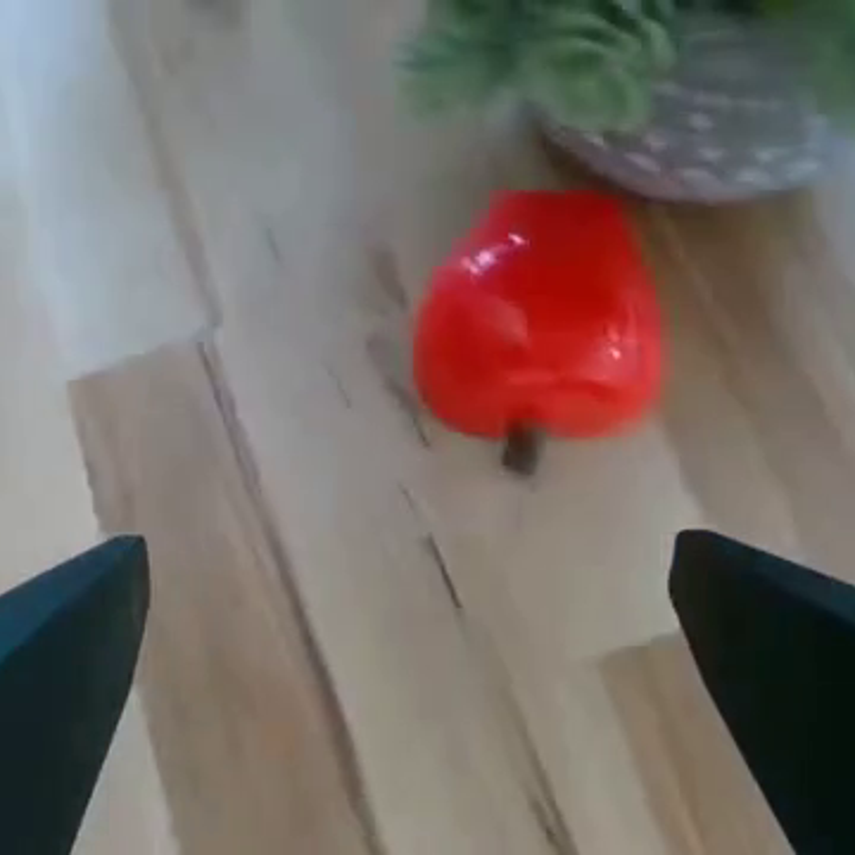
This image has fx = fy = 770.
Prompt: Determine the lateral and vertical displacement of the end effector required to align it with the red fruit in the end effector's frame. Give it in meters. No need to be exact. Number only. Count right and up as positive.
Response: +0.03, +0.02

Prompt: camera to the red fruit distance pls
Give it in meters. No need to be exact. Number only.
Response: 0.16

